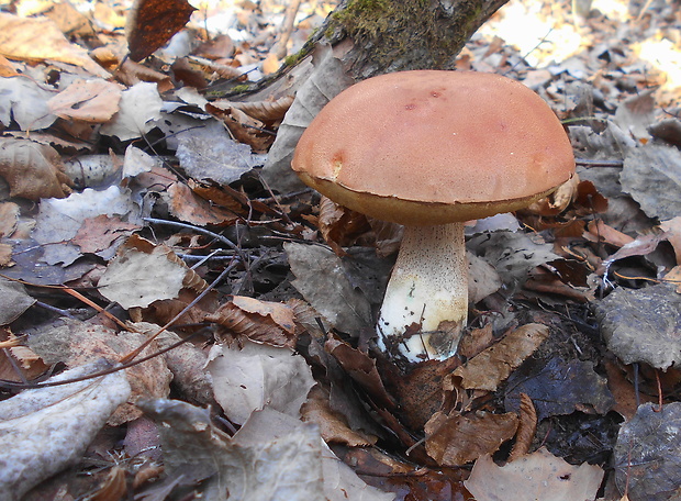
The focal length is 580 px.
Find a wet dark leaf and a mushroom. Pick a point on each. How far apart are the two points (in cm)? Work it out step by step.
Wet dark leaf: pixel (559, 388), depth ≈ 25.5 cm
Mushroom: pixel (433, 180), depth ≈ 20.1 cm
Offset in the image plane ≈ 10.6 cm
Depth offset = 25.5 − 20.1 = 5.4 cm
Straight-line distance = √(offset in the image plane² + depth offset²) = √(10.6² + 5.4²) = 11.9 cm
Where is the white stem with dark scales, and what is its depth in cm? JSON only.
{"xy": [426, 293], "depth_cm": 25.7}
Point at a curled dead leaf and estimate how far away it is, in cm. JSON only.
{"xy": [501, 358], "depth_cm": 25.9}
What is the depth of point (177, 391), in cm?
21.9
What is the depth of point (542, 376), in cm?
25.9
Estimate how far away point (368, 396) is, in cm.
25.5
